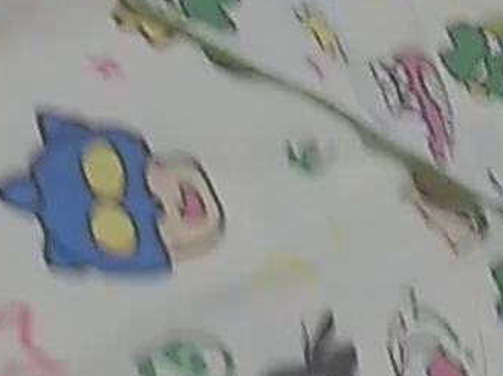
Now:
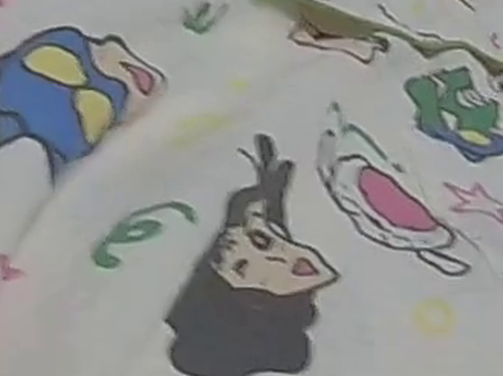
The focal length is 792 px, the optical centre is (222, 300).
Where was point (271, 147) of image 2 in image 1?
[335, 327]
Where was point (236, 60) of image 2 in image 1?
[337, 211]
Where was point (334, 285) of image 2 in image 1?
out of view
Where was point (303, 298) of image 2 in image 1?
out of view
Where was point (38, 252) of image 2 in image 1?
out of view
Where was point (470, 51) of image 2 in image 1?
out of view
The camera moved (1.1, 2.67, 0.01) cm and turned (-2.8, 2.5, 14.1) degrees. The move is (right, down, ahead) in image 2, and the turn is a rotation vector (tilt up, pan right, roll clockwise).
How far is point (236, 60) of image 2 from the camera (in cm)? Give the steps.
In image 1: (337, 211)
Lens distortion: too large to triangulate
Depth ≈ 21.6 cm
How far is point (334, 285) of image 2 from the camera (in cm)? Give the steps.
In image 1: out of view, so can't triangulate
Depth ≈ 18.7 cm
